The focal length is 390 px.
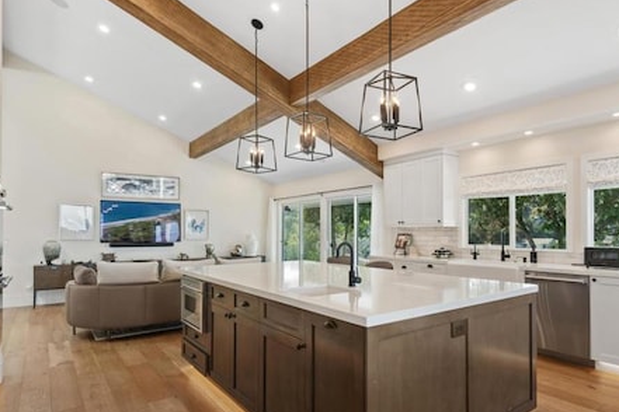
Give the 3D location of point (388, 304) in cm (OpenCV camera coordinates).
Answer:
(40, 50, 194)

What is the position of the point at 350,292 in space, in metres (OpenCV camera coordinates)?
(0.26, 0.54, 2.41)

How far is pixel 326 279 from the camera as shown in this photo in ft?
9.66

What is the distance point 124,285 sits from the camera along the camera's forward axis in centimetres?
496

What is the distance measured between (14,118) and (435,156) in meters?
7.39

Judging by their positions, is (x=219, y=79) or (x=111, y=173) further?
(x=111, y=173)

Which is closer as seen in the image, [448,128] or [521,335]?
[521,335]

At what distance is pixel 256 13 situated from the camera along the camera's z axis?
4314mm

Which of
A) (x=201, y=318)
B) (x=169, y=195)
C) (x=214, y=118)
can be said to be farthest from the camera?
(x=169, y=195)

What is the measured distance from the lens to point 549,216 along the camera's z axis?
440 cm

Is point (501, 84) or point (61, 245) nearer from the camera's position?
point (501, 84)

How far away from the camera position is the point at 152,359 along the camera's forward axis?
4.15 metres

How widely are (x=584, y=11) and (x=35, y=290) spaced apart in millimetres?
8560

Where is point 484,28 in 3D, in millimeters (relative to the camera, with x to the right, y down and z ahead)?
(1562, -1567, 3447)

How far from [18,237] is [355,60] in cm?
689

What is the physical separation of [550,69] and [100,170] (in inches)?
313

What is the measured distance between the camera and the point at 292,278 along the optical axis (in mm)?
3061

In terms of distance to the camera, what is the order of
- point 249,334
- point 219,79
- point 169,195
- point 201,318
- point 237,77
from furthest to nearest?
point 169,195, point 219,79, point 237,77, point 201,318, point 249,334

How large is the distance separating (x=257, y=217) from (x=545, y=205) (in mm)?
6934

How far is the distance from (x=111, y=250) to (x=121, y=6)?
5.24 m

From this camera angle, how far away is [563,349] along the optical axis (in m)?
3.57

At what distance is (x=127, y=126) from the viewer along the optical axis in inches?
339

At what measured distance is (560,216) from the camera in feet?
14.1
